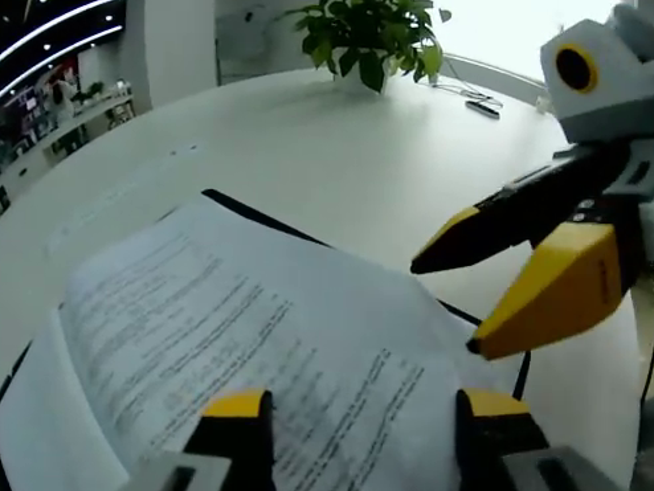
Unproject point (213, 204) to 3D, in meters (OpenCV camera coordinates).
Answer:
(-0.107, -0.039, 0.246)

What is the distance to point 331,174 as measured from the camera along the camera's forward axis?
29.3 centimetres

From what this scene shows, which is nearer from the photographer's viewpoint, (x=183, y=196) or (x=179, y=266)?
(x=179, y=266)

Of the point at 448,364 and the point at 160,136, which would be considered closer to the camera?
the point at 448,364

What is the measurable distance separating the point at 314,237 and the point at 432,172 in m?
0.18

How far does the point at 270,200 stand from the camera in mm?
256

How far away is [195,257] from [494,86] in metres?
2.22

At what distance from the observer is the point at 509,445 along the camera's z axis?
1.99 inches

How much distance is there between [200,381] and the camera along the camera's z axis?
12.1 centimetres

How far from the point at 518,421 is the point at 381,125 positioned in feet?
1.50

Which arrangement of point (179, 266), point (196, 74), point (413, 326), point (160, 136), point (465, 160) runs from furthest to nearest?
point (196, 74), point (160, 136), point (465, 160), point (179, 266), point (413, 326)

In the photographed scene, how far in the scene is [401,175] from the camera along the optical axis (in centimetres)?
29.5

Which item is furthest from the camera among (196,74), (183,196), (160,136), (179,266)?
(196,74)

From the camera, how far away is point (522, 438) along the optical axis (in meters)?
0.05

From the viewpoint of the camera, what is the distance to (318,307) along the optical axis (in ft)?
0.51

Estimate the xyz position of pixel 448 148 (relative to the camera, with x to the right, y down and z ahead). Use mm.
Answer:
(175, -148, 371)

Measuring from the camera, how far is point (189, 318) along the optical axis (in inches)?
5.94

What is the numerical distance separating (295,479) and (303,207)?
207mm

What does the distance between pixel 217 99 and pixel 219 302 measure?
0.71 meters

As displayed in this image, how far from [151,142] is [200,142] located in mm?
151

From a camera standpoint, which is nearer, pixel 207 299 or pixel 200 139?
pixel 207 299

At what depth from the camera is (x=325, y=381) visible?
12.3cm

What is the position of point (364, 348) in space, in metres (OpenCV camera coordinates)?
(0.019, 0.053, 0.135)
